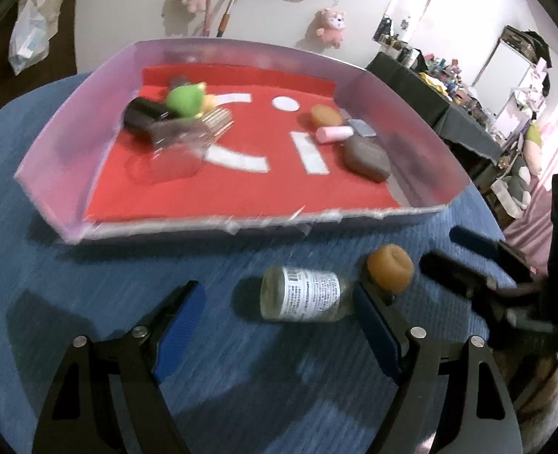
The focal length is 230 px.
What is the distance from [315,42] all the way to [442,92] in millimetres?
785

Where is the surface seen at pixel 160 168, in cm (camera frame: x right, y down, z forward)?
(-7.8, -3.9, 13.4)

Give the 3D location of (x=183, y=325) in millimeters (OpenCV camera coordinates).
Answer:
(-39, 40, 82)

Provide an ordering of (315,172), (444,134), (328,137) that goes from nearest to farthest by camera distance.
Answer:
(315,172), (328,137), (444,134)

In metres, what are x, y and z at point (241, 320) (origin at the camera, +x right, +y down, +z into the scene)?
(-0.020, 0.050, 0.115)

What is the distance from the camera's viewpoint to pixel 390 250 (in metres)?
0.146

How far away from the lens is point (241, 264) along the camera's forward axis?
0.132 meters

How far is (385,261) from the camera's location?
5.58 inches

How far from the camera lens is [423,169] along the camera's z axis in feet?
0.679

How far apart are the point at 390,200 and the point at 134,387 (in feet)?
0.738

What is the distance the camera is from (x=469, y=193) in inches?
11.85

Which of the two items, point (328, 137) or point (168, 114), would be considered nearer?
point (168, 114)

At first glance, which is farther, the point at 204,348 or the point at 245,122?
the point at 245,122

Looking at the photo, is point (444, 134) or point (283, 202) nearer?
point (283, 202)

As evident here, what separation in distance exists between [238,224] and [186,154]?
0.241 ft

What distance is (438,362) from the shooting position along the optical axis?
0.051 metres

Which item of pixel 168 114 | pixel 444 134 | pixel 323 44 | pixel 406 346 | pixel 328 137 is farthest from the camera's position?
pixel 323 44

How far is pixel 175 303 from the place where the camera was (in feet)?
0.283

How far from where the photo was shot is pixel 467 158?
1.479 m

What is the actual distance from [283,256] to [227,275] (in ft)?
0.121

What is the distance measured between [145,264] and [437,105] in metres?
1.271

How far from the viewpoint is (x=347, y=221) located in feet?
0.442

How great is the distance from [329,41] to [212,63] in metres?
1.156
